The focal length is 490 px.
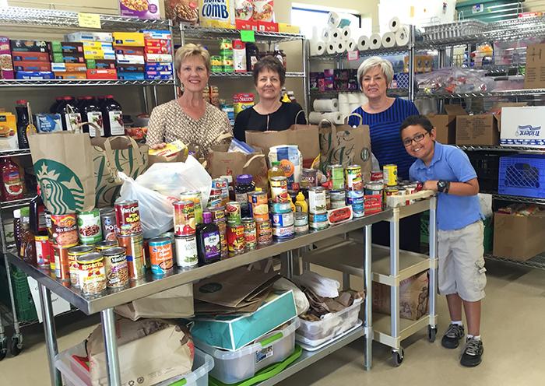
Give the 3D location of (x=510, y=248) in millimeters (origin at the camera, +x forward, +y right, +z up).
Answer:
(3650, 1761, -412)

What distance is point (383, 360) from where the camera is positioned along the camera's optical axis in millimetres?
2629

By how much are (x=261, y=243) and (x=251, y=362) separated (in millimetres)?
511

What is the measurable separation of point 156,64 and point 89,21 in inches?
21.2

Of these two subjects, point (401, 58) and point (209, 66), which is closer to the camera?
point (209, 66)

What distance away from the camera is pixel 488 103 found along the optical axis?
4609 millimetres

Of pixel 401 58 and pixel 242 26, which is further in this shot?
pixel 401 58

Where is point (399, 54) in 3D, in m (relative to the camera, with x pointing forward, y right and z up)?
(4.98, 1.29, 1.40)

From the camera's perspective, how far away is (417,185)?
8.21ft

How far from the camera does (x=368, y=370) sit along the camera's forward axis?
2.54m

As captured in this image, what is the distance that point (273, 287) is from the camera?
2.20m

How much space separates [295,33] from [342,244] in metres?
2.44

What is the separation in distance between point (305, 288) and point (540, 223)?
2.23 m

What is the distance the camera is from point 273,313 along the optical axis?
204 cm

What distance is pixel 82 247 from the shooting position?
5.04 feet

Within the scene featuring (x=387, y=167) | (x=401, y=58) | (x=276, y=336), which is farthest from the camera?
(x=401, y=58)

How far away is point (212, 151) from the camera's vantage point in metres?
2.17

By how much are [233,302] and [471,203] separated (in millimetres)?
1361

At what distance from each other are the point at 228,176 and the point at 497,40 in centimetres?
330

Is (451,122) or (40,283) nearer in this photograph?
(40,283)

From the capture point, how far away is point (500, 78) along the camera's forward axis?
4.19m

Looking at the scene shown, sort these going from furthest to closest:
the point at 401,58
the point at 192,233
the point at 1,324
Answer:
the point at 401,58, the point at 1,324, the point at 192,233

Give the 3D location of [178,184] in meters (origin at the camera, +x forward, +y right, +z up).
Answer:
(1.78, -0.34, 0.03)
